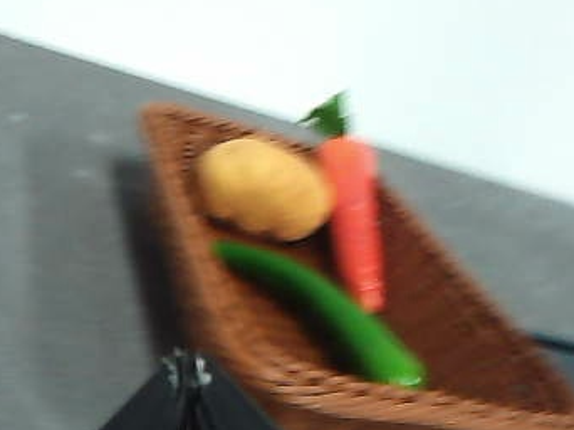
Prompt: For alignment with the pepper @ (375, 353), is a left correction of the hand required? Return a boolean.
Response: False

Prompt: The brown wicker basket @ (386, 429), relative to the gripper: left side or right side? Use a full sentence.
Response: Horizontally, the brown wicker basket @ (386, 429) is offset from the gripper to the right.

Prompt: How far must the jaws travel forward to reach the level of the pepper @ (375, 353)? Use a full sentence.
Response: Moving straight along its axis, the tool tip reaches the level of the pepper @ (375, 353) after 0.216 m.

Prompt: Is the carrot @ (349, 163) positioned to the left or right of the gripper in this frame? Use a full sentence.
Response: Relative to the end effector, the carrot @ (349, 163) falls on the right.

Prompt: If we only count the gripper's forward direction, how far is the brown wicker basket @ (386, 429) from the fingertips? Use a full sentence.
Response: The gripper's remaining advance to be level with the brown wicker basket @ (386, 429) is 0.150 m.

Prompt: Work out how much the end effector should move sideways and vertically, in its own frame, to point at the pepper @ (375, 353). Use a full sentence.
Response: To center the pepper @ (375, 353) on the tool axis, the gripper moves 0.092 m to the right and 0.120 m down.

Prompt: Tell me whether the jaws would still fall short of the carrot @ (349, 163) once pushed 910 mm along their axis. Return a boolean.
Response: False

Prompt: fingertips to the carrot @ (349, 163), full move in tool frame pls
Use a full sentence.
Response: In the end effector's own frame, reaching the carrot @ (349, 163) takes a move of 0.109 m to the right, 0.071 m down and 0.384 m forward.

